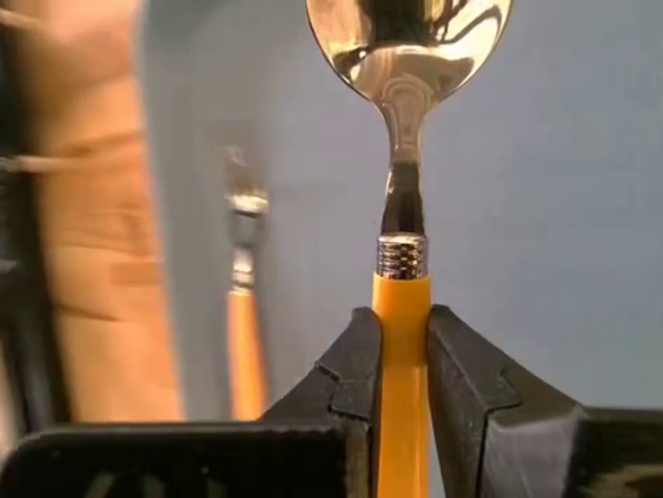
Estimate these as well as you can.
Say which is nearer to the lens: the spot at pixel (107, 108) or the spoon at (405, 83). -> the spoon at (405, 83)
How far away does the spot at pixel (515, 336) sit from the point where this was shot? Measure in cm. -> 18.2 centimeters
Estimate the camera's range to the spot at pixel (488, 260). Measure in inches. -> 7.3 inches
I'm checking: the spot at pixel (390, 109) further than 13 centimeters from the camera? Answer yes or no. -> no
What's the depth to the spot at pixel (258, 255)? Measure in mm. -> 253 millimeters
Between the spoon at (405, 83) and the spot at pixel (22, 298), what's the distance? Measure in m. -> 0.377 meters
